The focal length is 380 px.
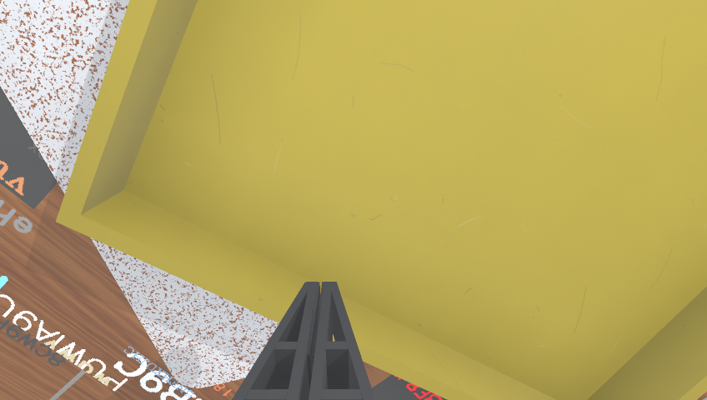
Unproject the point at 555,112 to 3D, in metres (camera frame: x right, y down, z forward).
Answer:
(0.075, -0.033, 0.141)

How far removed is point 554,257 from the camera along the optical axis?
0.163m

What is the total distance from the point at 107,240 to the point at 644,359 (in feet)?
0.761

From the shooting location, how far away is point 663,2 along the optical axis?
0.422 feet

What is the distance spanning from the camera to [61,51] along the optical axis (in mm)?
136

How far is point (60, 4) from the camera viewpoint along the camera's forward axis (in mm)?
131

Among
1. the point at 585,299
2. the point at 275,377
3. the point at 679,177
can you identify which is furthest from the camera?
the point at 585,299

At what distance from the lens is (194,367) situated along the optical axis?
0.612 ft

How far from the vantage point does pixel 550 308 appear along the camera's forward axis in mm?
172

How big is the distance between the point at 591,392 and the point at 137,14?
24.7 cm

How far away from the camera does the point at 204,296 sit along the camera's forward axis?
0.172 meters

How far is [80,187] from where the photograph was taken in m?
0.123

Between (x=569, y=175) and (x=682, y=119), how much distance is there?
4.4 cm

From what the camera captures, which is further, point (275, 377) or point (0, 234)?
point (0, 234)

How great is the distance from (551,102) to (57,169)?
192 mm

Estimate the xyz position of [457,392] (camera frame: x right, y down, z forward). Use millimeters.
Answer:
(42, 79, 155)

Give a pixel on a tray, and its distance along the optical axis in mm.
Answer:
[425,179], 150 mm

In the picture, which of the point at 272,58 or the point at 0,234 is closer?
the point at 272,58
